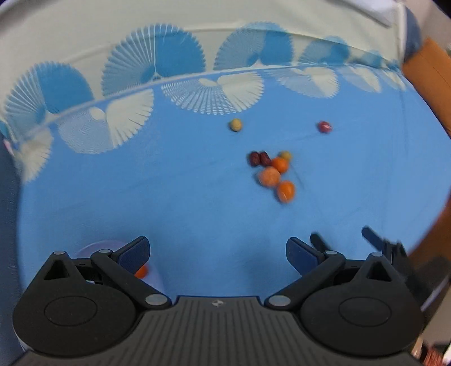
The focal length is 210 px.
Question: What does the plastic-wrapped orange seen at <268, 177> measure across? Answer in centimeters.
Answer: 4.1 centimeters wide.

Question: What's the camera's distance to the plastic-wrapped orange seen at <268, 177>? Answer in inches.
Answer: The camera is 15.5 inches from the plastic-wrapped orange seen at <268, 177>.

